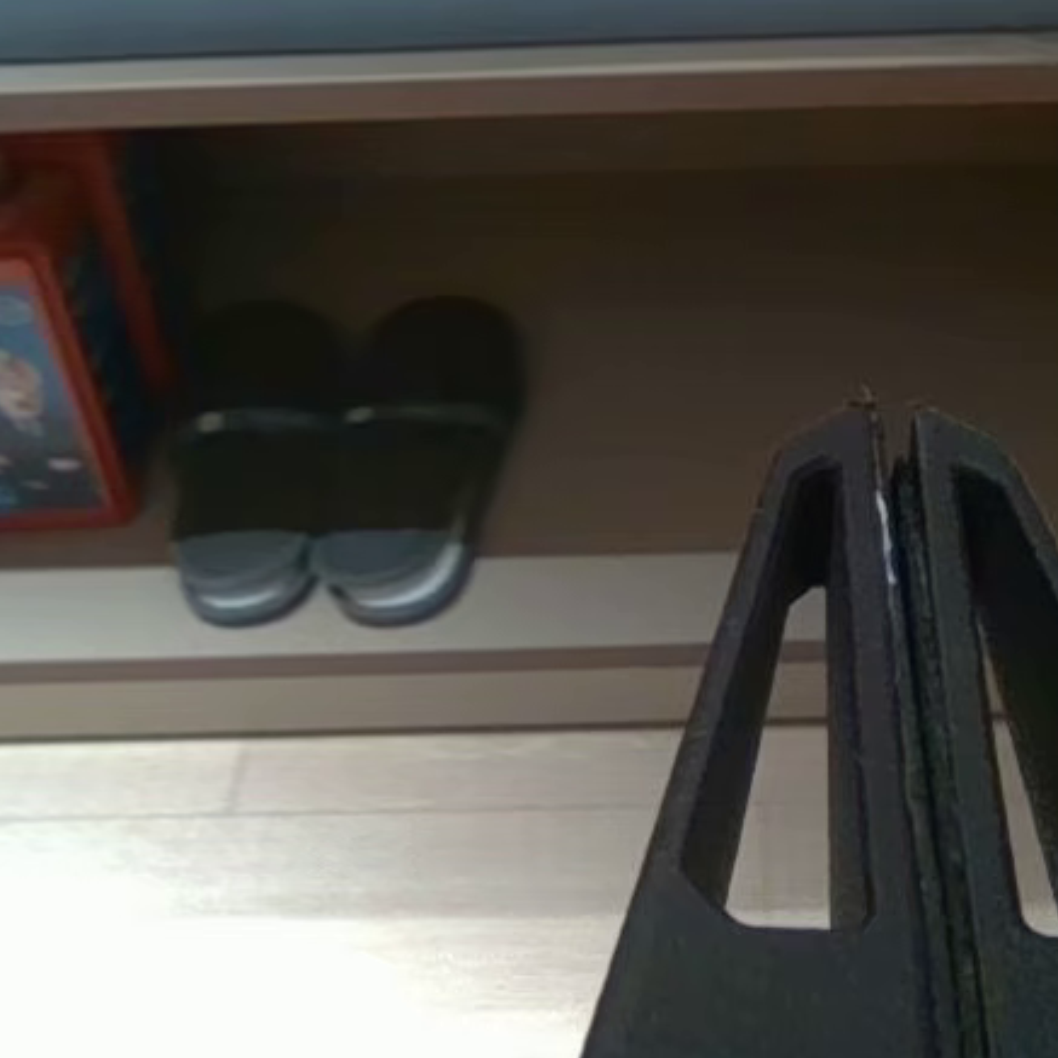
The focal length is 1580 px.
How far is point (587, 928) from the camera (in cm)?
84.8
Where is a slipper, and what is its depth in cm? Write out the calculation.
Position in the image: (417, 444)
Endpoints: (340, 441), (495, 481)
Size in pixels = √((495 - 340)² + (481 - 441)²) = 160 px
Actual size ≈ 9.8 cm
Depth = focal length · actual size / size in pixels = 1580 · 9.8 / 160 = 96.8 cm
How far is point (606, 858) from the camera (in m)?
0.88
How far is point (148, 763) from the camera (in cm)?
93.3
